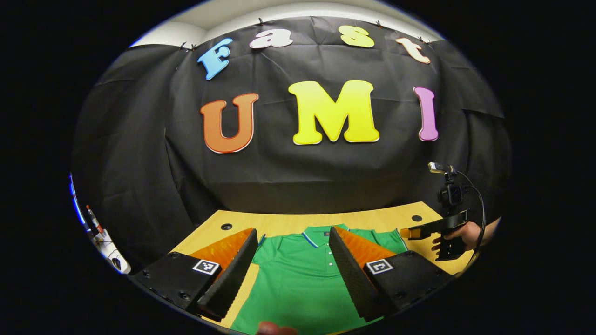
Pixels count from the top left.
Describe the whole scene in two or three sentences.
A green collared shirt lies on a light wooden table, with a gripper's black and orange jaws reaching in from the near edge. Behind the table hangs a black cloth with colorful letters spelling "Fast UMI". At the right, a hand holds another black and orange device.

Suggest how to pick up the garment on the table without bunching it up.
Pinch it gently by the edges and lift slowly.

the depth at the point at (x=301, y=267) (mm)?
319

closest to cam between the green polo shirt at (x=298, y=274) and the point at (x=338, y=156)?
green polo shirt at (x=298, y=274)

